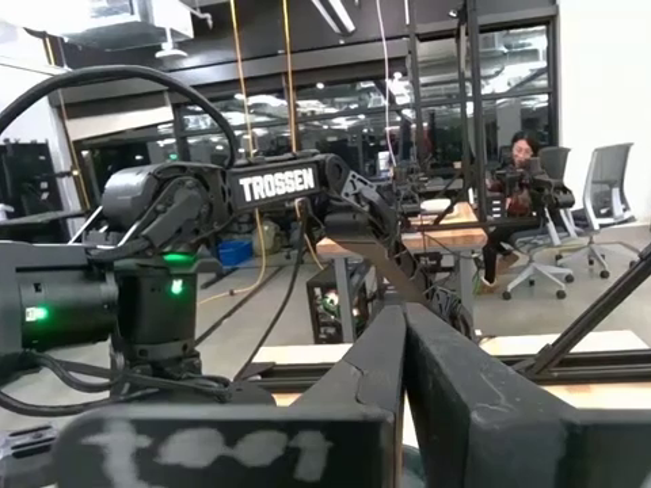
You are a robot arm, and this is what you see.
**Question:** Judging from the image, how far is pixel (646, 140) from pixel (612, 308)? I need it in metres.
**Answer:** 3.804

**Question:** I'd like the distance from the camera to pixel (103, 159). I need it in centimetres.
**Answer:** 501.5

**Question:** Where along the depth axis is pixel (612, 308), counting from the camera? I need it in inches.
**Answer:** 25.5

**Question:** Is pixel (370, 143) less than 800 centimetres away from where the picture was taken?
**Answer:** Yes.

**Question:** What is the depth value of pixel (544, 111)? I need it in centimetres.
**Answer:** 380.1

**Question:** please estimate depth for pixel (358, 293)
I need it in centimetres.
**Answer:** 252.1

